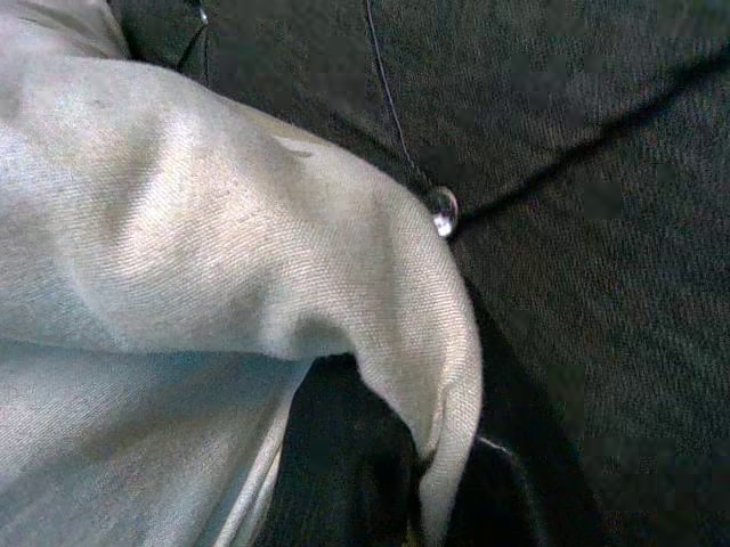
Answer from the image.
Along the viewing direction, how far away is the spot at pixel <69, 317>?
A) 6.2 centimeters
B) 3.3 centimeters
A
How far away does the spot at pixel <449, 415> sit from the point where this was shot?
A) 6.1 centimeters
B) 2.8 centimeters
A
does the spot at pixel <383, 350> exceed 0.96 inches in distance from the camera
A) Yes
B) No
A
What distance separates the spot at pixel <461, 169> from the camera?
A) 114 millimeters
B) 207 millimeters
A
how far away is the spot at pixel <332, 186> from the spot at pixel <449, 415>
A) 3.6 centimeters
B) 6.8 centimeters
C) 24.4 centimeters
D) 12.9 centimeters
A
